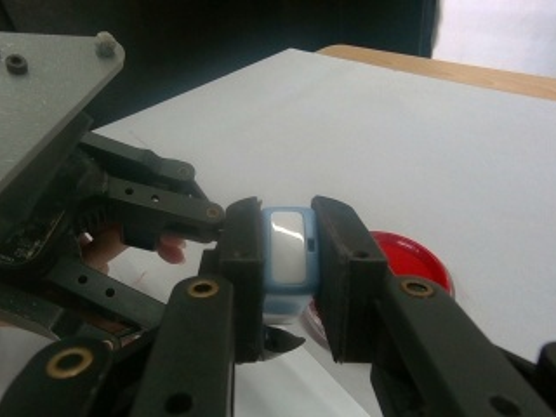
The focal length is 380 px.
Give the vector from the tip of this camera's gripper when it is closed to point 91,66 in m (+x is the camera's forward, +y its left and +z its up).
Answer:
(-0.013, 0.052, 0.045)

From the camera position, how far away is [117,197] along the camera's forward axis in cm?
14.2

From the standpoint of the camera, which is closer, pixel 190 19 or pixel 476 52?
pixel 190 19

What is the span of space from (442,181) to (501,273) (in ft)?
0.298

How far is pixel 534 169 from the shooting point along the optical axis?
28.8 centimetres

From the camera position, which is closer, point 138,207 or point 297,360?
point 138,207

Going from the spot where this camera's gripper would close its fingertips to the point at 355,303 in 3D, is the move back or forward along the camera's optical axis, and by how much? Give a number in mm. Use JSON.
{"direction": "back", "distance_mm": 42}

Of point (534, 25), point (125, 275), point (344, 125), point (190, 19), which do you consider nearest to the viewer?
point (125, 275)

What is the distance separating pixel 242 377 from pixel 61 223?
0.386 feet

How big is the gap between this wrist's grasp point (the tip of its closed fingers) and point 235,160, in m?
0.252

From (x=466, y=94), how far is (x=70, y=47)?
1.286 feet

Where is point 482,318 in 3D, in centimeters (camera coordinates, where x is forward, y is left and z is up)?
(20.0, -10.4, -5.7)

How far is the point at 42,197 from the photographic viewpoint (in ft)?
0.409

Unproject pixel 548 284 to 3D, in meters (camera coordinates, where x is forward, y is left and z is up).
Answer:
(0.211, -0.145, -0.041)

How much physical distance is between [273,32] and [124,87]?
1.694 ft

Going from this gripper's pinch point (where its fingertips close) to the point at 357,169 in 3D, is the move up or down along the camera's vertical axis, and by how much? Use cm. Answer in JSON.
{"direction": "up", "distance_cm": 3.9}

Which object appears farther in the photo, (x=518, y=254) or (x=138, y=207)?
(x=518, y=254)

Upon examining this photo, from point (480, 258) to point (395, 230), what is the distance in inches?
2.04

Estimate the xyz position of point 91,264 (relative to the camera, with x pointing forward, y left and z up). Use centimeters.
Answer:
(17.3, 8.9, -2.7)

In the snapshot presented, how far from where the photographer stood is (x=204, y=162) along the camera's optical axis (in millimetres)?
361

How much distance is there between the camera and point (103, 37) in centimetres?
10.1

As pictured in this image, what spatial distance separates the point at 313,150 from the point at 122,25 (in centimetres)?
92.4

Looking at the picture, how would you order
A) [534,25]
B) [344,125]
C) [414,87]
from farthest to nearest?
[534,25] > [414,87] > [344,125]

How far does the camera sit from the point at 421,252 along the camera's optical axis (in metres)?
0.220

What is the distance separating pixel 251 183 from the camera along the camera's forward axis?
32.4cm

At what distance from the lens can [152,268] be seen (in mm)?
260

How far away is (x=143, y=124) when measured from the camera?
0.448 metres
